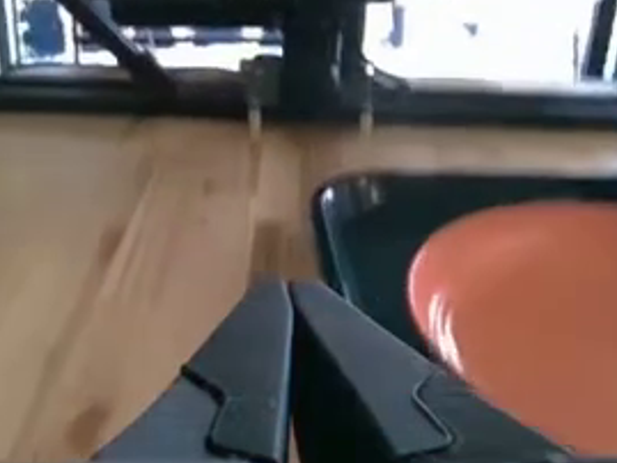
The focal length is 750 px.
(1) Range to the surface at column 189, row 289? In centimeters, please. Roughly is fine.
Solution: 45
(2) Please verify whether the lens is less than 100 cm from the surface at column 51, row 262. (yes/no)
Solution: Yes
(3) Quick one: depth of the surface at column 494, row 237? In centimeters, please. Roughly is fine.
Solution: 47
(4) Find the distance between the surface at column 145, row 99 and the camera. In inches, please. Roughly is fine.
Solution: 29
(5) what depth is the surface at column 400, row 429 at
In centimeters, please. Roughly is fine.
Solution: 7
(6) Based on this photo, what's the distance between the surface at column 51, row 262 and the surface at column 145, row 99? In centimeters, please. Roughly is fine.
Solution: 31
